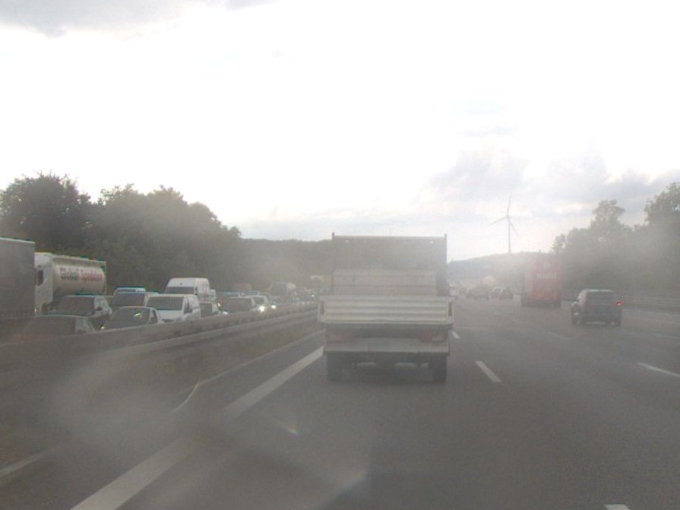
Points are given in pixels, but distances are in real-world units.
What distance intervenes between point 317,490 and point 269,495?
42 centimetres

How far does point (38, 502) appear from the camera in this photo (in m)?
8.74

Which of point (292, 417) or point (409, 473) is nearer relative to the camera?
point (409, 473)

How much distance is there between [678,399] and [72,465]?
9.33m

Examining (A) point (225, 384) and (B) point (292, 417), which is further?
(A) point (225, 384)

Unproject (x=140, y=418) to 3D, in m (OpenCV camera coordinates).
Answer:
(-2.24, 1.76, 13.99)

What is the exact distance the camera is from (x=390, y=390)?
18.1m

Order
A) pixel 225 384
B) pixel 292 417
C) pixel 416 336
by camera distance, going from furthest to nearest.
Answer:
pixel 225 384 > pixel 416 336 > pixel 292 417

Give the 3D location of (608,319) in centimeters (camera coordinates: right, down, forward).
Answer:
(1138, 260, 5130)

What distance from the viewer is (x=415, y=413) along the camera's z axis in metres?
14.9

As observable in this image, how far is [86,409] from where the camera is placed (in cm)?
1496

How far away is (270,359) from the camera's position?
2619 centimetres

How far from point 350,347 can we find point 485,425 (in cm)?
434

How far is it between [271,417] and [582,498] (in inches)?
244

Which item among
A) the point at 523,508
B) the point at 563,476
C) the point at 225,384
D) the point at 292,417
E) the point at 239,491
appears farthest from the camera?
the point at 225,384

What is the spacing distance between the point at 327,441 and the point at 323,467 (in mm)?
1821

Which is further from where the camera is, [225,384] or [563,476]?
[225,384]

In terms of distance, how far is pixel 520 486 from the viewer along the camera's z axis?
9.40m

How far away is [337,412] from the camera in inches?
592

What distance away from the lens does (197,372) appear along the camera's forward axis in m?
20.6

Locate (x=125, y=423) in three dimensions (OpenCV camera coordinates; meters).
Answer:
(-2.27, 1.71, 13.22)

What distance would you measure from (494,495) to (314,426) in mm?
4553

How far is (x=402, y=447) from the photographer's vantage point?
1185cm
